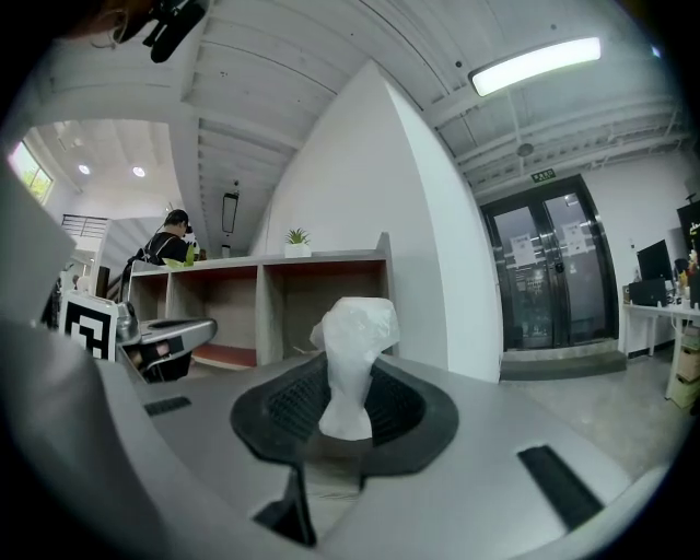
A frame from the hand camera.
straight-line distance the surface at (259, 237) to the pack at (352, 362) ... 2.959 m
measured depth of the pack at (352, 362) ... 0.098 m
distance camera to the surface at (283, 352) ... 0.369 m
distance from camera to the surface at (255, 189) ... 2.220 m
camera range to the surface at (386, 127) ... 0.529 m
